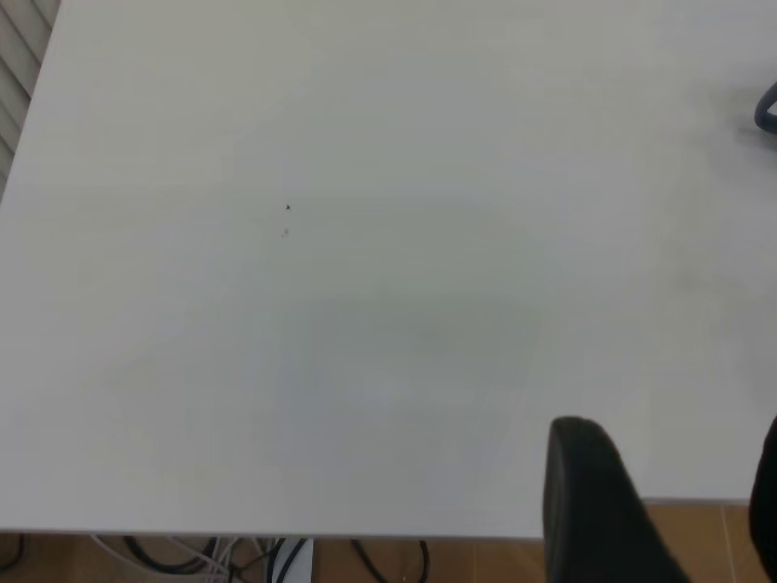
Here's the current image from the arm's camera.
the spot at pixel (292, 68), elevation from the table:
0 mm
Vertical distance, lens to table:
464 mm
